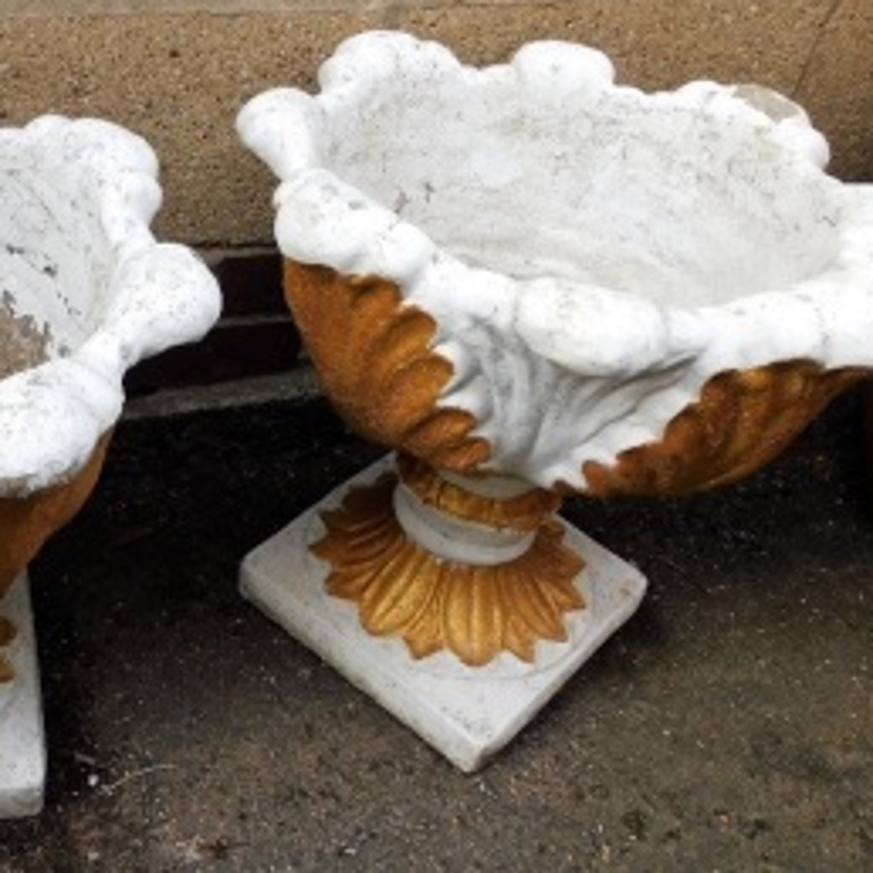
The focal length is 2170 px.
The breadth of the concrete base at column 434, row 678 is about 25 cm.
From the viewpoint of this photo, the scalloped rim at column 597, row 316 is 125 cm away.
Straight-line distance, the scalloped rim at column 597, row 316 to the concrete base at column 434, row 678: 40 cm.
